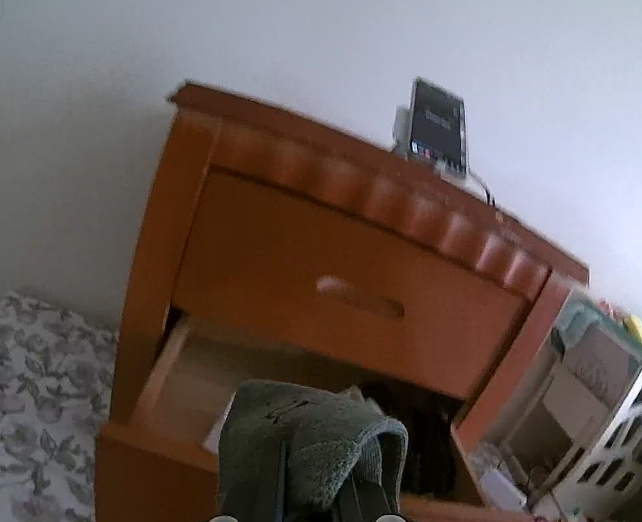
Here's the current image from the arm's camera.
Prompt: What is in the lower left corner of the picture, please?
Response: It is pale fabric with a grey floral pattern.

Prompt: I'm trying to figure out if the point seen at (308, 439) or point (87, 195) is closer to the camera. Which? Tell me briefly.
Response: It looks like the point seen at (308, 439) is nearer.

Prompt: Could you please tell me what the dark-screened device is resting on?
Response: The top of the wooden dresser.

Prompt: What's the z-distance of point (120, 358) from the camera (millimeters)? Tell me briefly.
Response: 395 millimeters from the camera.

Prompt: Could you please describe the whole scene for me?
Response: A reddish-brown wooden chest of drawers stands against a pale wall, with its lower drawer pulled open and a grey-green cloth held by the gripper in front of it. A dark-screened electronic device sits on top of the chest. Floral fabric is visible on the left, and a white rack or basket holding assorted items is on the right.

